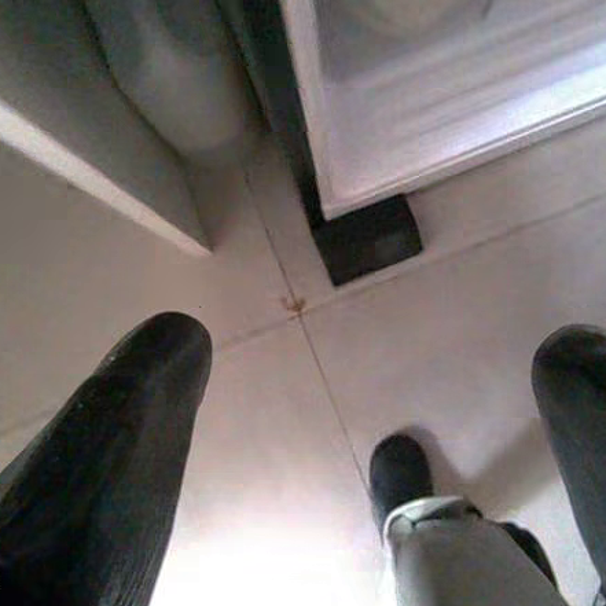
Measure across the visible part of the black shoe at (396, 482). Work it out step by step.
Real size ≈ 6.6 cm
Edges: (370, 486), (430, 477)
Size in the image = √((430 − 370)² + (486 − 477)²) = 61 px
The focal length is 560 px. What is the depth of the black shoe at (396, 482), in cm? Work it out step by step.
Depth = focal length × real size / size in the image = 560 × 6.6 / 61 = 60.6 cm
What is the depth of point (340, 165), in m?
0.563
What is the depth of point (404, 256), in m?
0.626
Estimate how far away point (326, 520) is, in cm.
63.4
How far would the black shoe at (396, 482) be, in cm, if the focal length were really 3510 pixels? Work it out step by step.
Depth = focal length × real size / size in the image = 3510 × 6.6 / 61 = 379.8 cm
